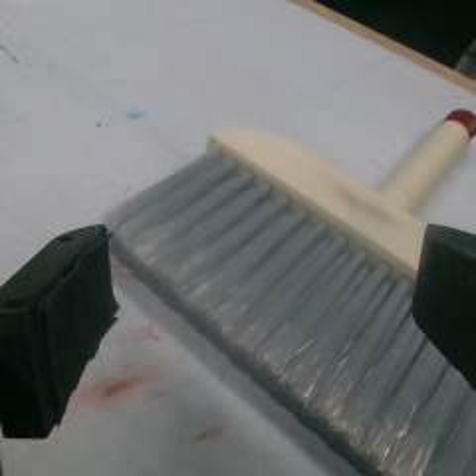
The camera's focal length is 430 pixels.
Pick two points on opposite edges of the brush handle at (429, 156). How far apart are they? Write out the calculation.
Real size: about 1.9 cm
Edge pixels: (419, 147), (445, 171)
Size in the image = sqrt((445 - 419)^2 + (171 - 147)^2) = 35 px
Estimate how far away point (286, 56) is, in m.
0.329
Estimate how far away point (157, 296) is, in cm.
15.6
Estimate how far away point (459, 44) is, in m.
1.466
